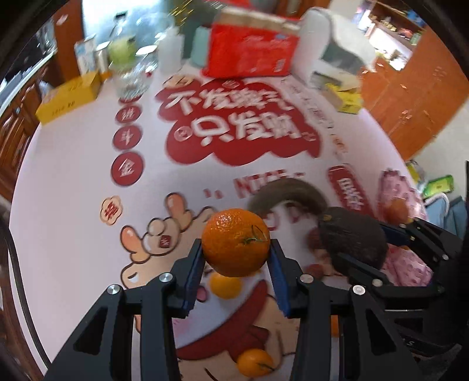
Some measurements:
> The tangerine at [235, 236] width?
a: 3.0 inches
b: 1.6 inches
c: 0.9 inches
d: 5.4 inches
b
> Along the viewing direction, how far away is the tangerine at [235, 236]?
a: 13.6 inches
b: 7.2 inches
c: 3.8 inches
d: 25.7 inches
c
